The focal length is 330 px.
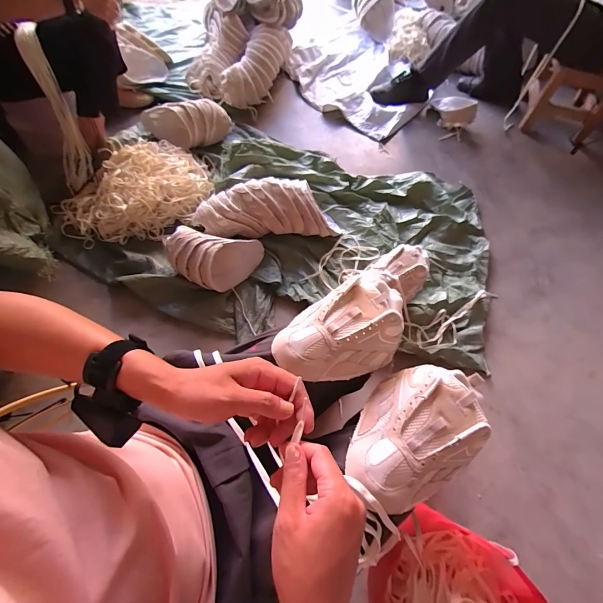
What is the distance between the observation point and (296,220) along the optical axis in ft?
3.544

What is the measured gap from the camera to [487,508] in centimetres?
91.8

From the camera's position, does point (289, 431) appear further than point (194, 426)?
No

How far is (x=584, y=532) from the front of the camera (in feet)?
2.805

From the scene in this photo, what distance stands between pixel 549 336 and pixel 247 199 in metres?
1.084

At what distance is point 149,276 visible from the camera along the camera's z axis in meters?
0.977

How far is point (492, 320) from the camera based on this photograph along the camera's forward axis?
110.2 cm

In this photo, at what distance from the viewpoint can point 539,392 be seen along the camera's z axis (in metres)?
1.009

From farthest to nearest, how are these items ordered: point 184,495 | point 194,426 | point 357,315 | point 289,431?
point 357,315 > point 194,426 > point 184,495 > point 289,431

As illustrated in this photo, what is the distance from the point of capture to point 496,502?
0.917 m

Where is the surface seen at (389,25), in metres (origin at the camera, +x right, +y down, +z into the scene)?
(0.432, -1.352, 1.629)

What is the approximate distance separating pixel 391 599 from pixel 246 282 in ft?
2.665

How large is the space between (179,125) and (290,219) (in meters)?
0.544

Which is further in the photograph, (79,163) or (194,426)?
(79,163)

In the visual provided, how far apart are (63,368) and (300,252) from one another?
2.714 feet

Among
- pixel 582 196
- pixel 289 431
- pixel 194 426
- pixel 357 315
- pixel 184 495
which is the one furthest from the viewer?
pixel 582 196

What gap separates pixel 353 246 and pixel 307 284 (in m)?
0.210

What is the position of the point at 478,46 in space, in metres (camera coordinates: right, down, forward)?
(0.698, -1.004, 1.307)

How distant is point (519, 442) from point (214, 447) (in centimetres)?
91.8

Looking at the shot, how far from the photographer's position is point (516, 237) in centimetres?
125.4

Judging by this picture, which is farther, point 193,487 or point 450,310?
point 450,310

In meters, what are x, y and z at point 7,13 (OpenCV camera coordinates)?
(-0.652, -0.640, 0.737)

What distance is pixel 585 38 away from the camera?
1.126 meters
